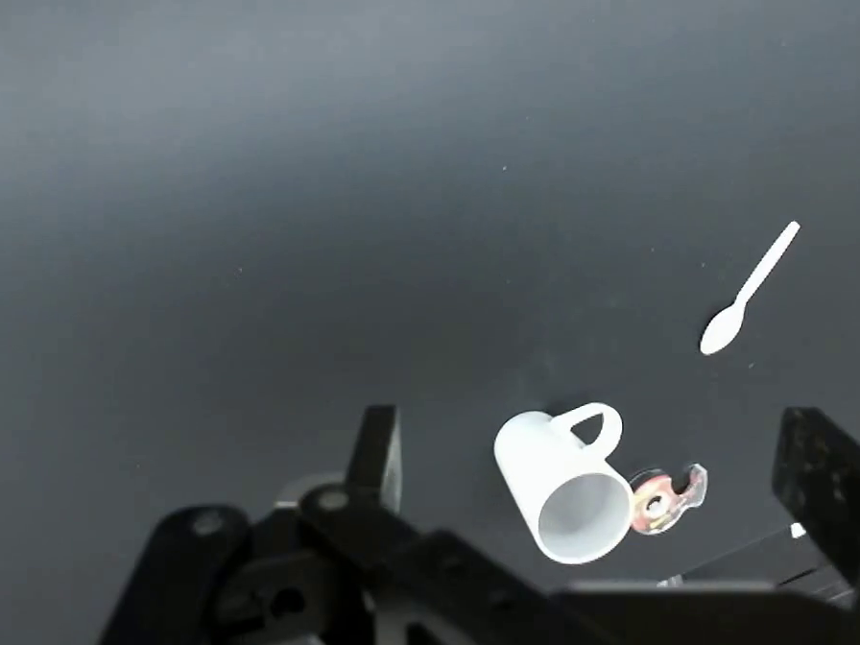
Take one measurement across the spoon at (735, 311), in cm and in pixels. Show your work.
True size ~ 12.7 cm
Opposite edges: (703, 353), (787, 248)
Apparent size = sqrt((787 - 703)**2 + (353 - 248)**2) = 134 px
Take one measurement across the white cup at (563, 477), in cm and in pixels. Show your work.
True size ~ 12.8 cm
Opposite edges: (555, 416), (576, 564)
Apparent size = sqrt((576 - 555)**2 + (564 - 416)**2) = 149 px
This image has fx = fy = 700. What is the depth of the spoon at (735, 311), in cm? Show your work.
Depth = focal length * true size / apparent size = 700 * 12.7 / 134 = 66.3 cm
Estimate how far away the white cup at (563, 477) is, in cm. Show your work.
Depth = focal length * true size / apparent size = 700 * 12.8 / 149 = 60.1 cm
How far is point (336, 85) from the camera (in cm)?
52.6
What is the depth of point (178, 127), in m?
0.510
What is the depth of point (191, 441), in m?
0.590
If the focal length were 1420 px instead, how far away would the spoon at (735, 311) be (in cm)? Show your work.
Depth = focal length * true size / apparent size = 1420 * 12.7 / 134 = 134.6 cm
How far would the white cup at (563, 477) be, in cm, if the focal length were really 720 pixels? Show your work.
Depth = focal length * true size / apparent size = 720 * 12.8 / 149 = 61.9 cm
